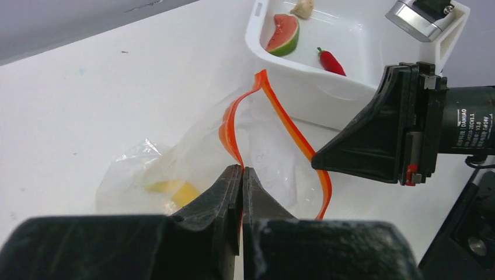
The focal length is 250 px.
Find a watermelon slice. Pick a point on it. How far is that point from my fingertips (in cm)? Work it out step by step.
Where the fingertips would meet: at (242, 171), depth ~ 14.9 cm
Watermelon slice: at (282, 44), depth ~ 54.5 cm
Forward = object depth - fingertip depth = 54.5 - 14.9 = 39.6 cm
Right of the fingertips ~ 7.4 cm
Down from the fingertips ~ -23.0 cm
Total distance = sqrt(forward**2 + right**2 + down**2) = sqrt(39.6**2 + 7.4**2 + (-23.0)**2) = 46.4 cm
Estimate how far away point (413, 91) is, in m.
0.195
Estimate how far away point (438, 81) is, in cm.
18.0
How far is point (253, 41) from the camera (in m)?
0.358
